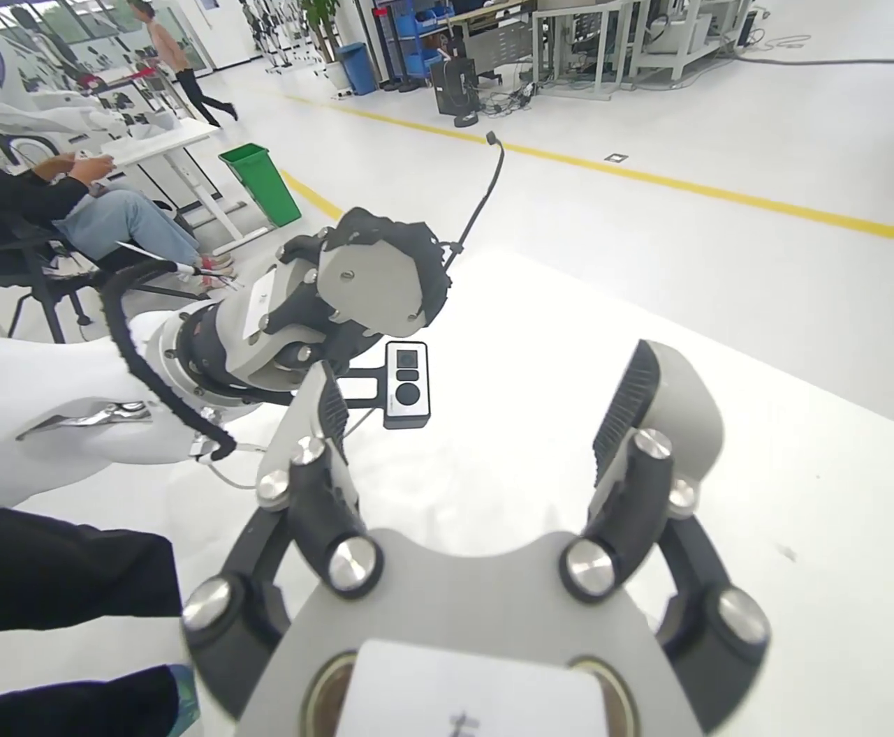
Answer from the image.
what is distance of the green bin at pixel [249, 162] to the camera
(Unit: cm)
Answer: 193.2
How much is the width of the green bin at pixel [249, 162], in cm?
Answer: 22.7
